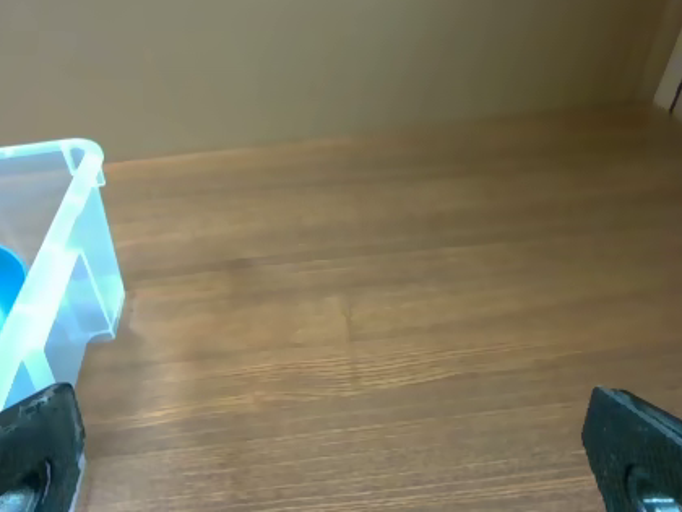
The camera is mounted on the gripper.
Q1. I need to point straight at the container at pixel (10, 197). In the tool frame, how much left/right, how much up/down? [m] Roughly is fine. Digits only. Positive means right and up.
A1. (-0.27, -0.09)

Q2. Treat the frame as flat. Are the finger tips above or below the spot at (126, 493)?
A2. above

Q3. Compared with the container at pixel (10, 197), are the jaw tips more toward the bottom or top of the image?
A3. bottom

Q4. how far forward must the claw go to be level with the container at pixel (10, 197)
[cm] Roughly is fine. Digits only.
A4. 31

